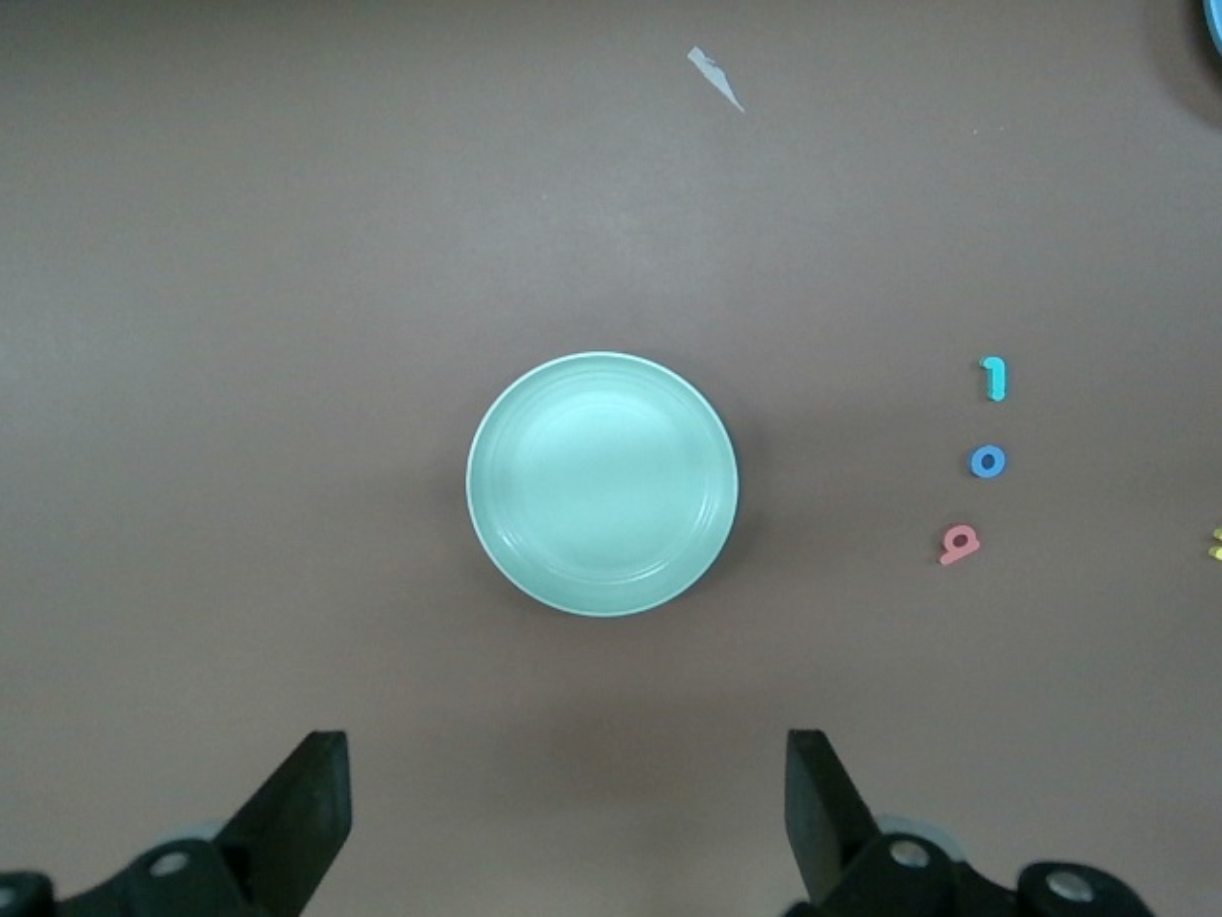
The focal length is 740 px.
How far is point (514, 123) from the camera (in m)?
0.52
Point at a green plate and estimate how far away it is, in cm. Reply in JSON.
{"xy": [600, 467], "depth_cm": 55.9}
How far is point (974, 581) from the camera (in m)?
0.57
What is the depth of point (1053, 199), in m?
0.52
